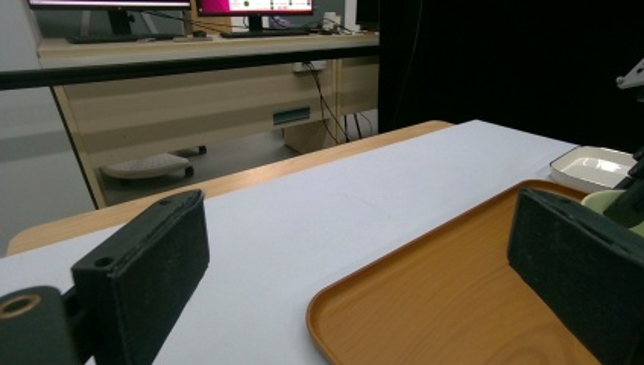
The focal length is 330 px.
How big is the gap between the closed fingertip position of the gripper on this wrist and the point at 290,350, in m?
0.160

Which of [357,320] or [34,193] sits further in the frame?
[34,193]

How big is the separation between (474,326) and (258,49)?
1.186 m

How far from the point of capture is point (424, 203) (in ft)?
1.327

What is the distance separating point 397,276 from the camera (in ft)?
0.941

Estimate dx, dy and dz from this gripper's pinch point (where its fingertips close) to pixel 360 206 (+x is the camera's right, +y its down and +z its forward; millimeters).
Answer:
(36, 21, 286)

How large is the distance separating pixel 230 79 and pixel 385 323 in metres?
1.319

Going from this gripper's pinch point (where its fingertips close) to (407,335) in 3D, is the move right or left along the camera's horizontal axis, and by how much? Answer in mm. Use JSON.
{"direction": "right", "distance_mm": 51}

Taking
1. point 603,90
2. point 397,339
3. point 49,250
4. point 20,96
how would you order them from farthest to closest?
1. point 20,96
2. point 603,90
3. point 49,250
4. point 397,339

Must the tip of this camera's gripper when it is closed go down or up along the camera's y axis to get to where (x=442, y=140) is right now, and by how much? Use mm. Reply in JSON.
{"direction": "up", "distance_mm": 84}

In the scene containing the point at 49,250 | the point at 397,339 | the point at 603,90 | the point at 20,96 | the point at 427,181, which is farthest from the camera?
the point at 20,96

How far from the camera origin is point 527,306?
0.834 feet

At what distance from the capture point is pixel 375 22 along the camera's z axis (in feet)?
7.182

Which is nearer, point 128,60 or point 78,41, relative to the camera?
point 128,60

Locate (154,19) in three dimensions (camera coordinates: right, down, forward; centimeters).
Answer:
(-89.4, -86.5, 173.2)

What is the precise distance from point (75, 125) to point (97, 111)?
0.284 ft

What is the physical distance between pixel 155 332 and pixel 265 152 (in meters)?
2.142

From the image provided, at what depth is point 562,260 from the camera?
7.6 centimetres

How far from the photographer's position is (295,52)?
118.1cm

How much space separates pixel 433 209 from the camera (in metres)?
0.390

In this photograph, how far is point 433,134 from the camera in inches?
25.06

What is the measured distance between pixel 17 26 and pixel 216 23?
3.026 ft

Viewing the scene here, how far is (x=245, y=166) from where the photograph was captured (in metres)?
1.974

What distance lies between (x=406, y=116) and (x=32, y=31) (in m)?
1.398

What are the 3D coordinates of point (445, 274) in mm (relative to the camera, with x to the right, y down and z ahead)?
(108, 81, 289)

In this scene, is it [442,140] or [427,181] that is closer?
[427,181]

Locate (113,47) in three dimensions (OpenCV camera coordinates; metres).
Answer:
(-0.718, -0.460, 1.119)
